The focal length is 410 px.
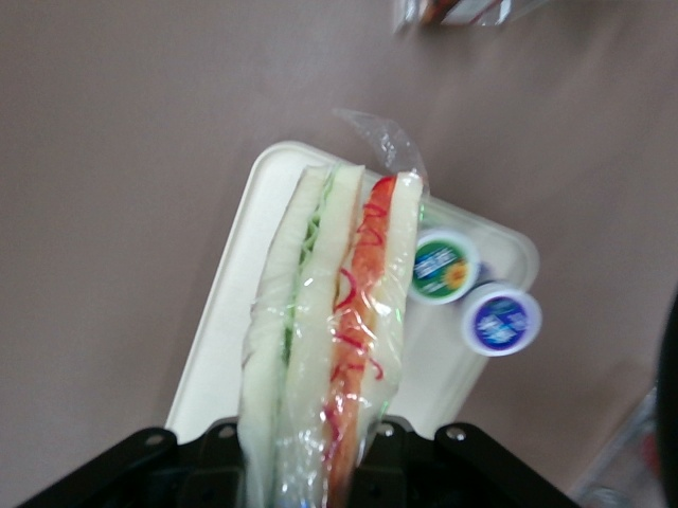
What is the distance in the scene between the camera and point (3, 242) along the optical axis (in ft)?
1.215

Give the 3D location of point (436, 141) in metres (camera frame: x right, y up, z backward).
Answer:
(0.079, 0.096, -0.343)

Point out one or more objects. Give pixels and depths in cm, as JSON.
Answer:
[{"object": "tray", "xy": [228, 318], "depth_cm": 38.3}, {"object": "sandwich", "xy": [328, 339], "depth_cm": 12.3}]

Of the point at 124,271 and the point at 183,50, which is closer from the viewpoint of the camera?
the point at 183,50

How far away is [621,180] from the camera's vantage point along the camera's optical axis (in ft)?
1.151

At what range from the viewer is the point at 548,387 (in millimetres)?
406

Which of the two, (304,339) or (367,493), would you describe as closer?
(367,493)

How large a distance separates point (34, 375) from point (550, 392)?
0.519 meters

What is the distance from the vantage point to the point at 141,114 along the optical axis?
13.34 inches

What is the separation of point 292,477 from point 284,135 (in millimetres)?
290

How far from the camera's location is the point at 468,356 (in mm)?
393

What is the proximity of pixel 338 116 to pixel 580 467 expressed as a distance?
1.429 feet

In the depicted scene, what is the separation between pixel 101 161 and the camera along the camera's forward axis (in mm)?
349

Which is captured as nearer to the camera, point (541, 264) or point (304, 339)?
point (304, 339)

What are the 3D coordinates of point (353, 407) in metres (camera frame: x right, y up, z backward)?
(0.003, -0.042, -0.112)

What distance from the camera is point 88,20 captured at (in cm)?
32.0

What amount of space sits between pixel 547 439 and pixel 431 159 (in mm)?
315

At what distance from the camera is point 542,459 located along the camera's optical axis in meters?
0.427
